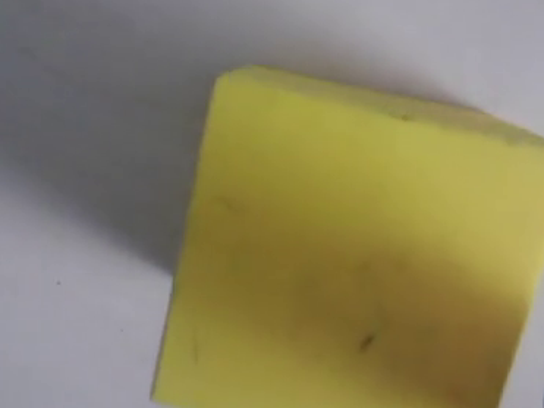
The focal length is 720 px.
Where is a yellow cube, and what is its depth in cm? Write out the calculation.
Location: (367, 241)
Endpoints: (187, 226), (528, 308)
Apparent size = sqrt((528 - 187)^2 + (308 - 226)^2) = 351 px
Real size ≈ 5.8 cm
Depth = focal length * real size / apparent size = 720 * 5.8 / 351 = 11.9 cm
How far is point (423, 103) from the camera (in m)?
0.168
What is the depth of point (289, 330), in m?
0.124
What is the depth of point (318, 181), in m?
0.119
